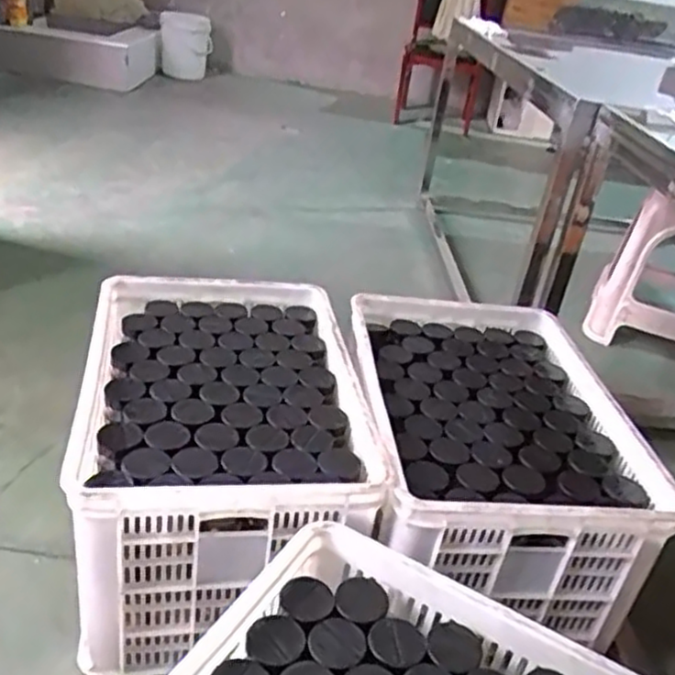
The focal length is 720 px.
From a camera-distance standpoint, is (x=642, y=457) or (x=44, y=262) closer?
(x=642, y=457)

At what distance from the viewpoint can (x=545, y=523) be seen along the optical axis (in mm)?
946

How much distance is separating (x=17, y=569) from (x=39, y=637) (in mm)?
135

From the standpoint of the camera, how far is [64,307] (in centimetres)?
200.5

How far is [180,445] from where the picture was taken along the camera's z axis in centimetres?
101.5

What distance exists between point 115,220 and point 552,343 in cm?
165.7

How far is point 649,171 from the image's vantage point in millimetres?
1222

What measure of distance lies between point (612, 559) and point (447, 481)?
0.824 feet

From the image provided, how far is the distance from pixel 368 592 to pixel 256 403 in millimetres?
380

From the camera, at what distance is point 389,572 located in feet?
2.81

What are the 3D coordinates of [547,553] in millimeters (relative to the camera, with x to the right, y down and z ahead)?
(296, 304, 1007)

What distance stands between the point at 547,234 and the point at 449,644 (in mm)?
1319

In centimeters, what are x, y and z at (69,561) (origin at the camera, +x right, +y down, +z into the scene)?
(-44.8, 37.4, 119.0)

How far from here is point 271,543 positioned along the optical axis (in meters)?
0.95

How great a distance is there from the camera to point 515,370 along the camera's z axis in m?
1.32

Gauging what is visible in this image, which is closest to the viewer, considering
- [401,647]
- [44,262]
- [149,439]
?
[401,647]

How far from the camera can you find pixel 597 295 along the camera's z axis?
6.970ft

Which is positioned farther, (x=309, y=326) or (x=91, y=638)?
(x=309, y=326)

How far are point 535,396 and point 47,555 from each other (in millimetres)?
874

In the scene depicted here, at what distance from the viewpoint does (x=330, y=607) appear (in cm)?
81.3

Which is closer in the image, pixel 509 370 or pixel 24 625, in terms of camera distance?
pixel 24 625

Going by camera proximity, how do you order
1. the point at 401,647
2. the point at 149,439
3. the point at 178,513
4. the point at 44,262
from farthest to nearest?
the point at 44,262
the point at 149,439
the point at 178,513
the point at 401,647

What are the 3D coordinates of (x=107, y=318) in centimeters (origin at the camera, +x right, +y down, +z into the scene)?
(-41.0, -3.3, 127.4)
